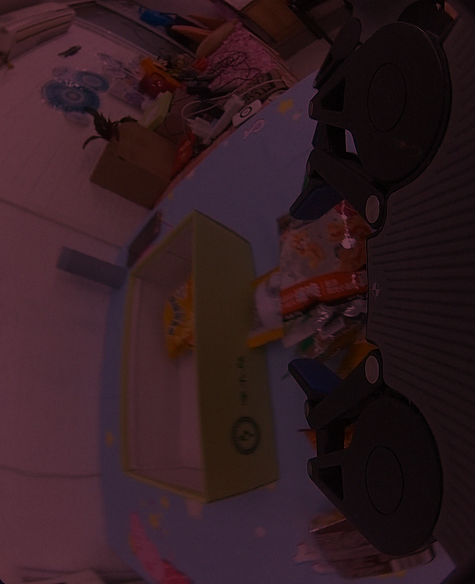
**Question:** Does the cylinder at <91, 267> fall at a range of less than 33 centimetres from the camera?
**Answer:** No.

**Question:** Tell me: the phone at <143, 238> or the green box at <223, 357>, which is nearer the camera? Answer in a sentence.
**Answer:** Measured from the camera, the closer of the phone at <143, 238> and the green box at <223, 357> is the green box.

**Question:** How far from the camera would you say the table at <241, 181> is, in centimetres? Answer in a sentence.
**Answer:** The camera is separated from the table at <241, 181> by 41.0 centimetres.

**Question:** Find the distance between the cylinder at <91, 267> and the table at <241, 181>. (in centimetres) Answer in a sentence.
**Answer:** Between the cylinder at <91, 267> and the table at <241, 181>, the distance is 43.9 centimetres.

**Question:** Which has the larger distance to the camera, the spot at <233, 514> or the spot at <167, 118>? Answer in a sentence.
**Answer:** Of the spot at <233, 514> and the spot at <167, 118>, the camera is farther from the spot at <167, 118>.

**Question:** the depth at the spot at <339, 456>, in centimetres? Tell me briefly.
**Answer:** The spot at <339, 456> sits 6.7 centimetres from the camera.

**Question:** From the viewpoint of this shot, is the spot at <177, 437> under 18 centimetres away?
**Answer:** No.

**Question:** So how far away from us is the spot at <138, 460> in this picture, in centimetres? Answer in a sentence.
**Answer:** The camera is separated from the spot at <138, 460> by 26.9 centimetres.

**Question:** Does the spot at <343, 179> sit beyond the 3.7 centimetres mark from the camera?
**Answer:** Yes.

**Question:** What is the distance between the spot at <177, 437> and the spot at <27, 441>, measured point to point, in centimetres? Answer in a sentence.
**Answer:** In the real scene, the spot at <177, 437> and the spot at <27, 441> are separated by 42.1 centimetres, point to point.

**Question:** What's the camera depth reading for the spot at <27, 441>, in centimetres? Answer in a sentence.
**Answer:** Judging by eye, the spot at <27, 441> is 40.9 centimetres from the camera.

